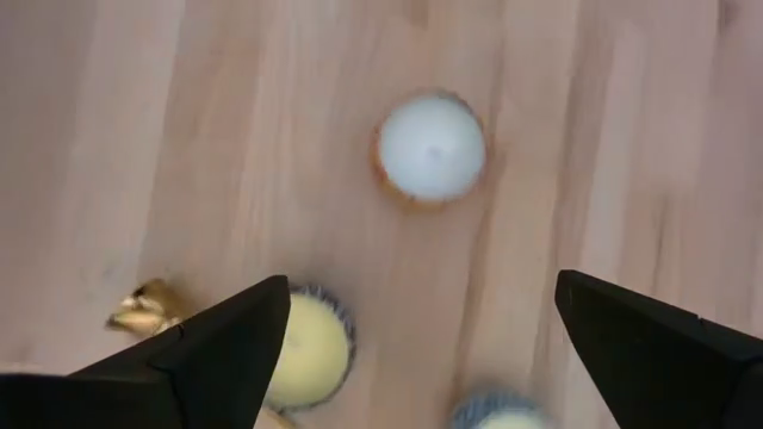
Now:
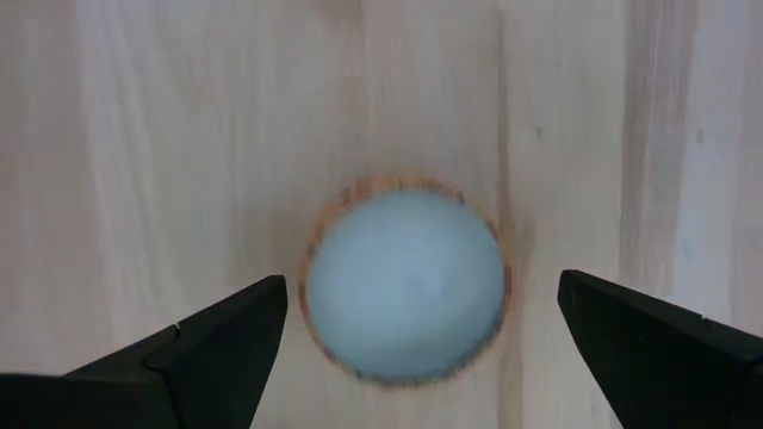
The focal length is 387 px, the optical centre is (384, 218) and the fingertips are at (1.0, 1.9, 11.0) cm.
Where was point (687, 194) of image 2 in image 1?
[598, 177]
